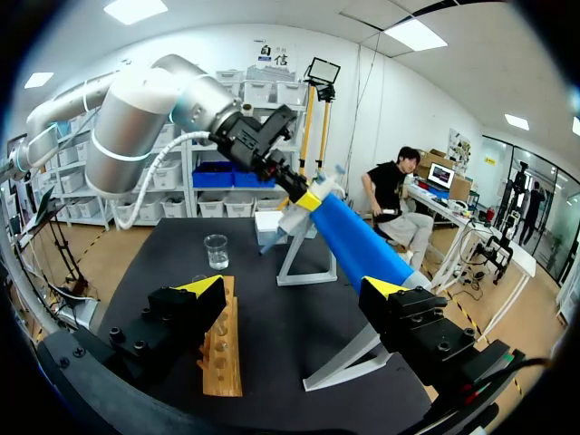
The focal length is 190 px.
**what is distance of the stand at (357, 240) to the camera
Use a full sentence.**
The depth at the stand at (357, 240) is 23.6 centimetres.

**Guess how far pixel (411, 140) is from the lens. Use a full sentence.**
The range from the camera to pixel (411, 140) is 264.4 centimetres.

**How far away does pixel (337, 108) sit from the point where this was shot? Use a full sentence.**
Pixel (337, 108) sits 222.4 centimetres from the camera.

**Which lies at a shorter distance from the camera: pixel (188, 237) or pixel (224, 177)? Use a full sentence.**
For pixel (188, 237) versus pixel (224, 177), closer to the camera is pixel (188, 237).

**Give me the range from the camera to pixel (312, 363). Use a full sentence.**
The camera is separated from pixel (312, 363) by 27.7 centimetres.

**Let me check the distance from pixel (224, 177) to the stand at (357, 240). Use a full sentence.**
The Euclidean distance from pixel (224, 177) to the stand at (357, 240) measures 172.3 centimetres.

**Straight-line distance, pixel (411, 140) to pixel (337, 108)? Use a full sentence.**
The segment joining pixel (411, 140) and pixel (337, 108) has a length of 149.8 centimetres.

